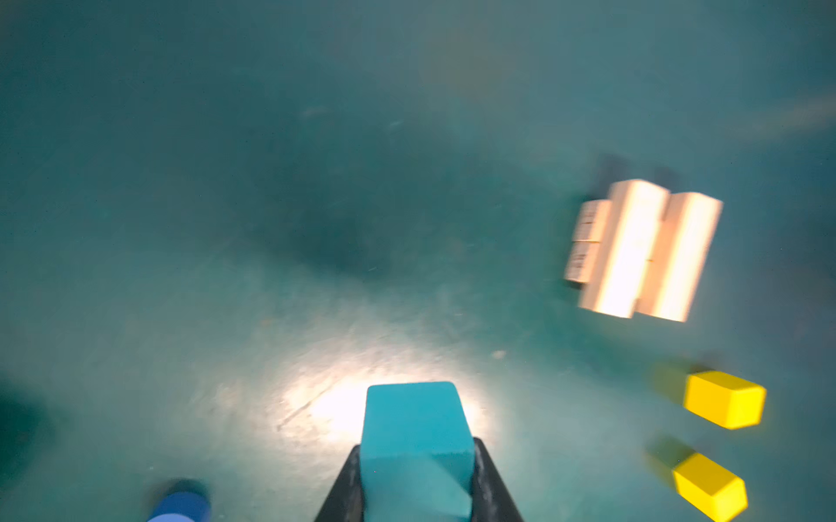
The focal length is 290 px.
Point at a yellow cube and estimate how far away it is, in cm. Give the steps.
Pixel: (727, 399)
Edge pixels: (716, 423), (731, 375)
Size in the image = sqrt((731 - 716)^2 + (423 - 375)^2) = 50 px
Physical size ≈ 3.9 cm
Distance = focal length * physical size / size in the image = 290 * 3.9 / 50 = 22.6 cm
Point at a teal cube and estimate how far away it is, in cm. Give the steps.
Pixel: (416, 444)
Edge pixels: (359, 451), (474, 451)
Size in the image = 474 - 359 = 115 px
Physical size ≈ 3.0 cm
Distance = focal length * physical size / size in the image = 290 * 3.0 / 115 = 7.6 cm
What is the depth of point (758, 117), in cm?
21.8
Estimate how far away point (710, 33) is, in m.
0.20
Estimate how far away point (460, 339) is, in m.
0.19
